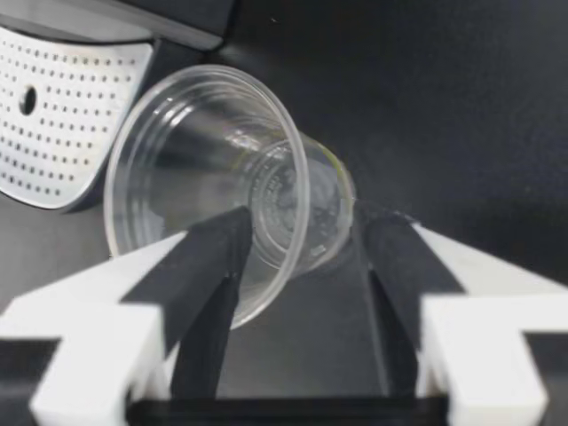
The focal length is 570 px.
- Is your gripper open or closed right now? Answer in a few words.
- Open, with its fingers apart
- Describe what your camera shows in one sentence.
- A clear plastic cup lies tipped on a dark surface near the black-and-white gripper fingers, with a silver perforated tray at the upper left.
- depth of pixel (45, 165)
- 308 millimeters
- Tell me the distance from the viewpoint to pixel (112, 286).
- 76 millimeters
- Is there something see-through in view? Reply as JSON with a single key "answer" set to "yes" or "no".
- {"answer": "yes"}
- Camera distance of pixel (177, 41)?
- 272 millimeters
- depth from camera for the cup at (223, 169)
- 247 millimeters
